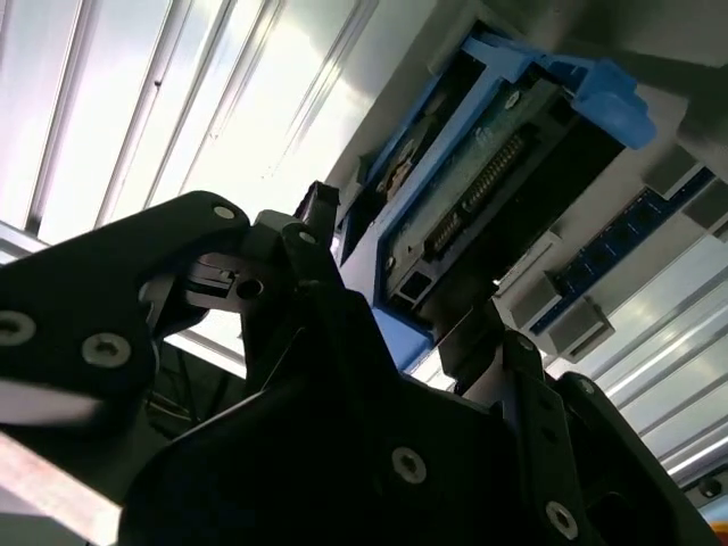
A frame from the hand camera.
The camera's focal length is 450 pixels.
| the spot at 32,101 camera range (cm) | 26 |
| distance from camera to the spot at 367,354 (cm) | 8 |
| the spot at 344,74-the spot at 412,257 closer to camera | spot at 412,257 |
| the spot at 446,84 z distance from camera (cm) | 20 |
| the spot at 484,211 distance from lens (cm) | 11 |
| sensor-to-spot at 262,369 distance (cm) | 9 |
